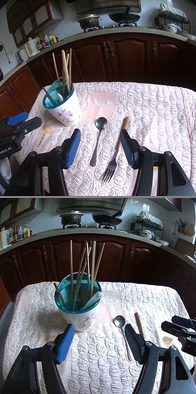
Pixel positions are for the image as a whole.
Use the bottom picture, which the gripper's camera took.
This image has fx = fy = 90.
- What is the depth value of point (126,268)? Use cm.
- 94.7 cm
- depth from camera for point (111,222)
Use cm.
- 75.6 cm
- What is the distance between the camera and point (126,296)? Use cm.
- 37.7 cm
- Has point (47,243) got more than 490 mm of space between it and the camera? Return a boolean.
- true
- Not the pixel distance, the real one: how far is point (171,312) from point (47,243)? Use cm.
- 104.0 cm
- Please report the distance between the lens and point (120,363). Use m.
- 0.200 m
